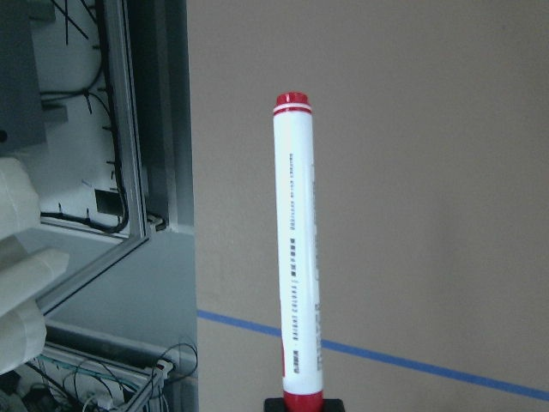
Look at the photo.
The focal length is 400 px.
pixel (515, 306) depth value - 0.34 metres
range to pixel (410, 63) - 0.29 metres
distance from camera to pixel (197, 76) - 0.34 metres
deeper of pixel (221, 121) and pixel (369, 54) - pixel (221, 121)
